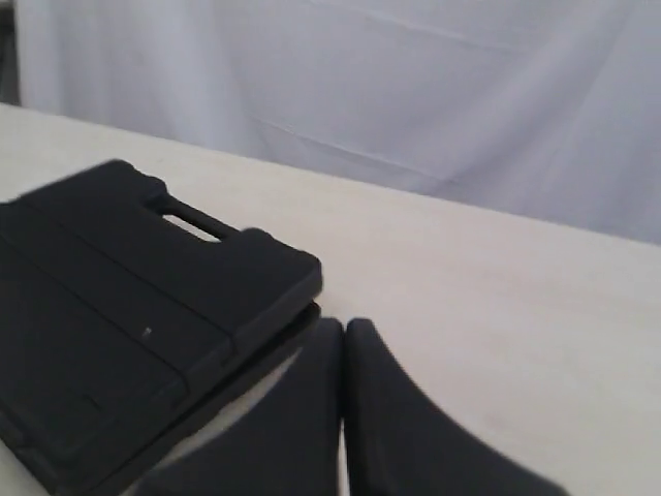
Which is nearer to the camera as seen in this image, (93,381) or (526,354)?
(93,381)

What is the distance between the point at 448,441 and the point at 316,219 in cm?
53.8

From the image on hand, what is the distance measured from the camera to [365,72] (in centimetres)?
81.6

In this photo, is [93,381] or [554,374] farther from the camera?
[554,374]

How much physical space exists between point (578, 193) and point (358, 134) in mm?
356

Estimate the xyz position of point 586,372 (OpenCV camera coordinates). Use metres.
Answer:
(0.214, 0.121, 0.429)

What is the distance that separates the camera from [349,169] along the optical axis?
90.4 centimetres

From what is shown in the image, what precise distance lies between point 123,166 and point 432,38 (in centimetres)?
49.5

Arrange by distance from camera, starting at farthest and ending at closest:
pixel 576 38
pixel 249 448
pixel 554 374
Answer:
pixel 576 38, pixel 554 374, pixel 249 448

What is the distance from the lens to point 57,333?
0.318 meters

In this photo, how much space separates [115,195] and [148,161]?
9.77 inches

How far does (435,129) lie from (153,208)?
20.16 inches

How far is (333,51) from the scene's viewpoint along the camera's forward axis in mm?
811

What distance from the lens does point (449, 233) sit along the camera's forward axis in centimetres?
60.5

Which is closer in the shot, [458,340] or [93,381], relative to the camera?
[93,381]

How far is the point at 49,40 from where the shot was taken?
847mm

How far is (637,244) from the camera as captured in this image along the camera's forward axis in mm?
625

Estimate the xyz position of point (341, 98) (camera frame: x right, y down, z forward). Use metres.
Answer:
(0.020, -0.214, 0.843)

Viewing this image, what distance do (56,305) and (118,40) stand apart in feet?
2.068

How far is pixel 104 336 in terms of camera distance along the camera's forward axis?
0.317 metres

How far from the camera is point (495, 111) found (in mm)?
776

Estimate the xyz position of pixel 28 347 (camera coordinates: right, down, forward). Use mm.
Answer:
(-181, 72, 308)

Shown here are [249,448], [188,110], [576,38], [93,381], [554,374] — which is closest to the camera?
[249,448]
